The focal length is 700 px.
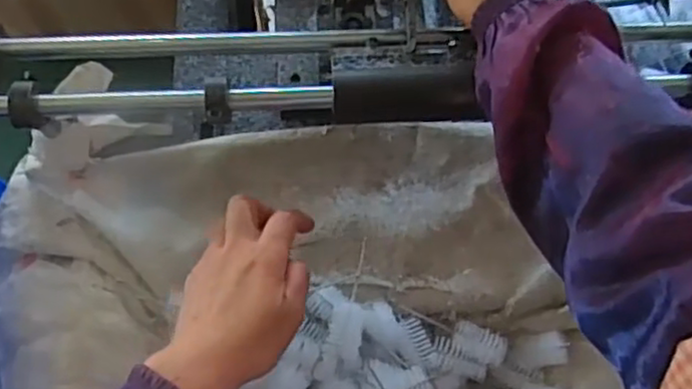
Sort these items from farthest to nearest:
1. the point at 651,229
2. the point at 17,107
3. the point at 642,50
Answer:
1. the point at 642,50
2. the point at 17,107
3. the point at 651,229

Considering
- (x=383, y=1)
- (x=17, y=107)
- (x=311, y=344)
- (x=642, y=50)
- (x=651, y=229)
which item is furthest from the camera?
(x=642, y=50)

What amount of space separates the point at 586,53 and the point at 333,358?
0.889 ft

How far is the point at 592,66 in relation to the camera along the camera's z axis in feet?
1.302

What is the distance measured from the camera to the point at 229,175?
0.552m

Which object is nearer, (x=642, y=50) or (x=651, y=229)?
(x=651, y=229)

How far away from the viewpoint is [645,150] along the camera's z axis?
36.1 centimetres

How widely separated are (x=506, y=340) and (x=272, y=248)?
21.6cm

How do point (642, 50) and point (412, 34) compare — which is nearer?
point (412, 34)

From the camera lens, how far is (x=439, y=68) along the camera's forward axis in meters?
0.479

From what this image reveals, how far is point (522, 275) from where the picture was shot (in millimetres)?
554

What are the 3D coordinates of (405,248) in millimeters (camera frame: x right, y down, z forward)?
(46, 42, 558)

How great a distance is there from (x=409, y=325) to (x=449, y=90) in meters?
0.191

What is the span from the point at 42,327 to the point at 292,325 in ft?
0.729

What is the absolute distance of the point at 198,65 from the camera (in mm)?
611

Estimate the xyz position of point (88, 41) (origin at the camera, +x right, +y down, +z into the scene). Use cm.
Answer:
(-19.7, -11.7, 51.9)

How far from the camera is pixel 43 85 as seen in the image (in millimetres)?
531

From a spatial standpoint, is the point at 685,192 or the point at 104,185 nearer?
the point at 685,192

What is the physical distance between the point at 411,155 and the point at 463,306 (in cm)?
12.7

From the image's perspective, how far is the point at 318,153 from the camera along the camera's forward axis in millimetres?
570

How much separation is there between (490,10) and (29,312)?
1.358 feet

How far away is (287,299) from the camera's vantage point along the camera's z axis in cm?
43.7

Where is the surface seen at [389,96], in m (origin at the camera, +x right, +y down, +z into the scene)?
(0.029, -0.066, 0.471)
